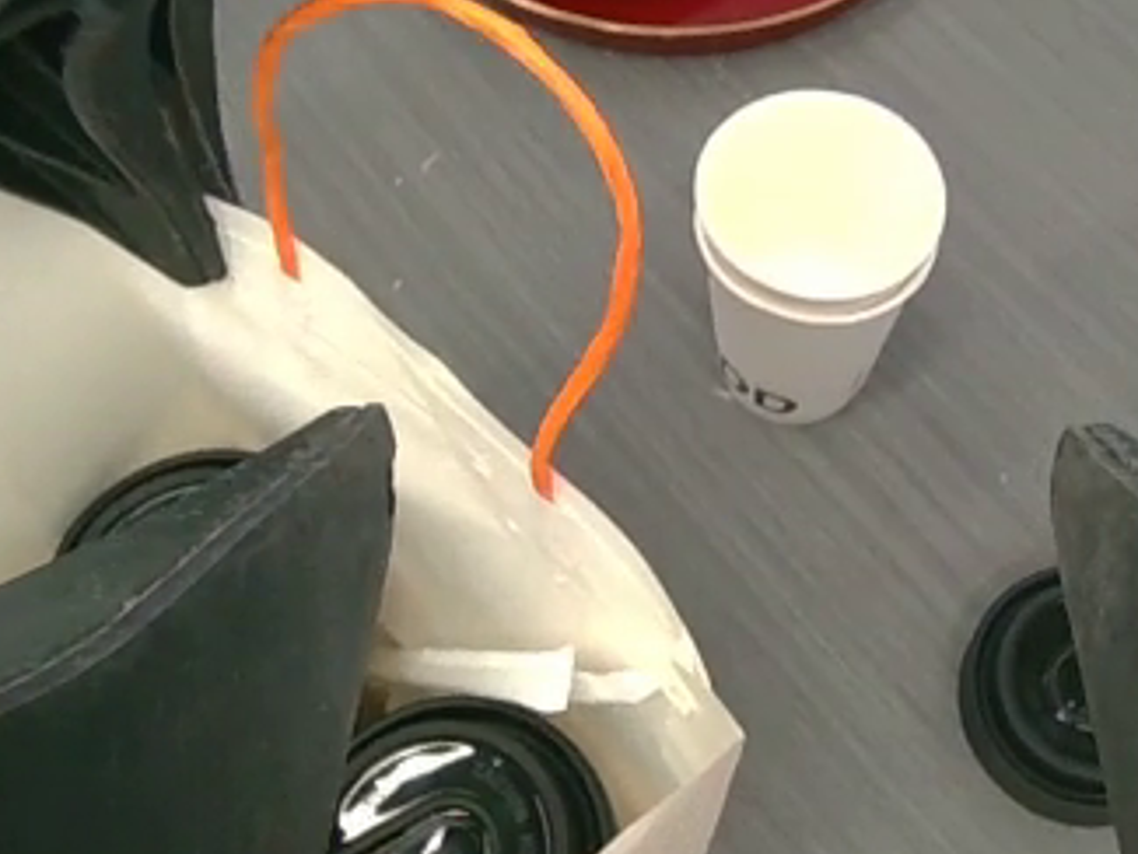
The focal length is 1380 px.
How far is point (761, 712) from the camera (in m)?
0.511
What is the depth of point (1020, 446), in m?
0.574
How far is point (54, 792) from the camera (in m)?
0.077
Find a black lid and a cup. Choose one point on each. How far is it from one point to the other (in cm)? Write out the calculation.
Black lid: pixel (1027, 726), depth: about 47.5 cm
Cup: pixel (817, 183), depth: about 48.3 cm
Difference across the image: about 20.2 cm
Depth difference = 48.3 - 47.5 = 0.8 cm
Distance = sqrt(difference across the image^2 + depth difference^2) = sqrt(20.2^2 + 0.8^2) = 20.2 cm
